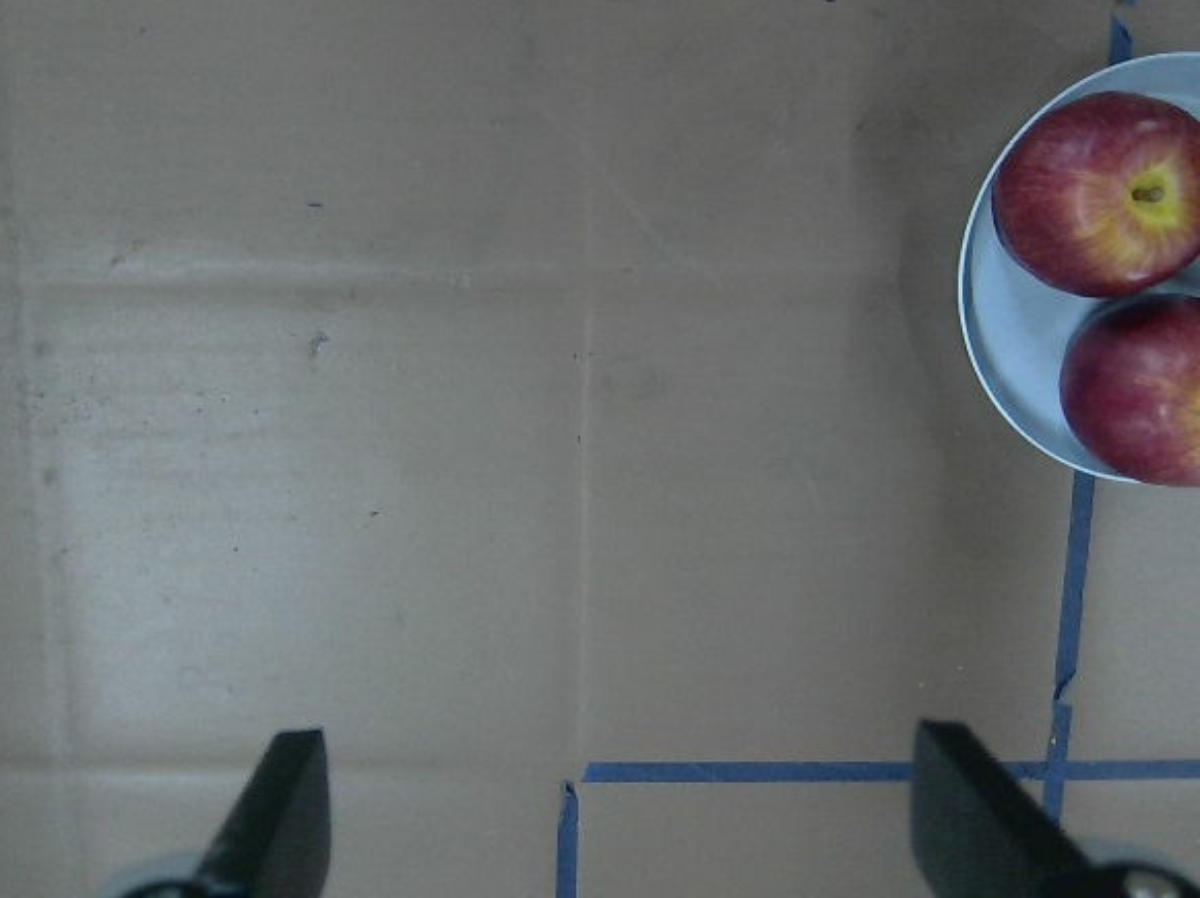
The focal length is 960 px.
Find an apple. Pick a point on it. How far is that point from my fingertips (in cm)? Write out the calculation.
Where the fingertips would meet: pixel (614, 750), depth ≈ 16.0 cm
Apple: pixel (1097, 190), depth ≈ 35.5 cm
Forward = object depth - fingertip depth = 35.5 - 16.0 = 19.5 cm
Right of the fingertips ≈ 19.4 cm
Down from the fingertips ≈ -13.8 cm
Distance = √(forward² + right² + down²) = √(19.5² + 19.4² + (-13.8)²) = 30.8 cm
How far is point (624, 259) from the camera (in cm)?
42.8
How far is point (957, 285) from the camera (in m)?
0.430
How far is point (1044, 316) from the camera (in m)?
0.426
